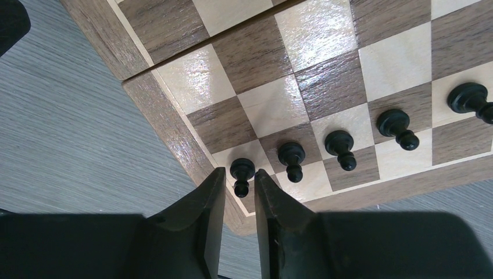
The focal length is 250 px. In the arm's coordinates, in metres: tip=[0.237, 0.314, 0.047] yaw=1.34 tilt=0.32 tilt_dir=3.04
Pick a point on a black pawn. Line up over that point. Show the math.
Black pawn: at (466, 100)
Where the gripper would land: (238, 173)
Error right in the image ≈ 0.110 m
Error up in the image ≈ 0.048 m
Image right, in the arm's axes = (cos(yaw), sin(yaw)) = (cos(1.34), sin(1.34)) = (0.229, 0.973)
Image up, in the arm's axes = (-sin(yaw), cos(yaw)) = (-0.973, 0.229)
Move = error right × image right + error up × image up = 0.110 × (0.229, 0.973) + 0.048 × (-0.973, 0.229) = (-0.022, 0.118) m
Target = tip + move = (0.237, 0.314) + (-0.022, 0.118) = (0.215, 0.432) m
Length of the move = √((-0.022)² + 0.118²) = 0.120 m
Lined up already (within 0.02 m)? 0.120 ≥ 0.02, so no
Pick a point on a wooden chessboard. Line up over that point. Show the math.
Wooden chessboard: at (296, 77)
Where the gripper would land: (238, 173)
Error right in the image ≈ 0.029 m
Error up in the image ≈ 0.056 m
Image right, in the arm's axes = (cos(yaw), sin(yaw)) = (cos(1.34), sin(1.34)) = (0.229, 0.973)
Image up, in the arm's axes = (-sin(yaw), cos(yaw)) = (-0.973, 0.229)
Move = error right × image right + error up × image up = 0.029 × (0.229, 0.973) + 0.056 × (-0.973, 0.229) = (-0.048, 0.041) m
Target = tip + move = (0.237, 0.314) + (-0.048, 0.041) = (0.189, 0.355) m
Length of the move = √((-0.048)² + 0.041²) = 0.063 m
Lined up already (within 0.02 m)? 0.063 ≥ 0.02, so no
